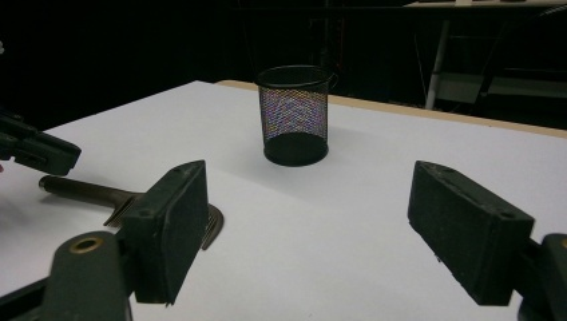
- the cup at (292, 84) len (centimeters): 12.2
- breadth of the cup at (292, 84) (centimeters): 7.4
- the cup at (292, 84) depth from viewpoint (centimeters): 29.6
